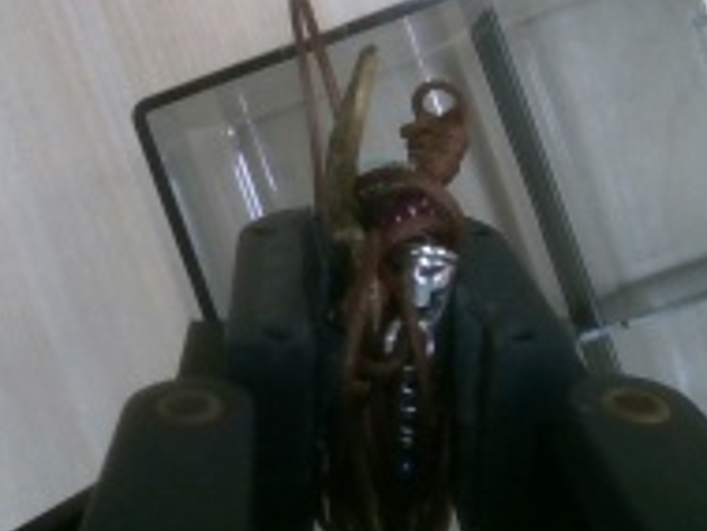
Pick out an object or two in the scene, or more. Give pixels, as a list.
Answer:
- clear box [690,147]

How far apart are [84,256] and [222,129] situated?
0.133 feet

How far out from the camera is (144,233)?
0.560ft

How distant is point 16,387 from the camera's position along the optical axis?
0.174 metres

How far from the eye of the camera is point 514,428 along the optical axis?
8.0 cm

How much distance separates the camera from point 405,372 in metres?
0.088

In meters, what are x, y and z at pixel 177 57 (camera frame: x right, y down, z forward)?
(-0.037, -0.044, 0.167)

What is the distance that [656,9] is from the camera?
168mm

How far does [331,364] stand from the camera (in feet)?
0.287

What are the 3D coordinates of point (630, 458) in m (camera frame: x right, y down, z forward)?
(0.022, 0.015, 0.067)

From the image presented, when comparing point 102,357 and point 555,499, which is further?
point 102,357

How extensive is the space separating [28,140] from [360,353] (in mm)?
112

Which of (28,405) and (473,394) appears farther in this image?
(28,405)

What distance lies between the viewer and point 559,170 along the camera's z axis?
17.1cm

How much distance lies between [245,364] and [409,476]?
0.076ft

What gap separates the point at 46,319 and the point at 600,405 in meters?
0.132

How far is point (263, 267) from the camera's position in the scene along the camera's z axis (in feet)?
0.303
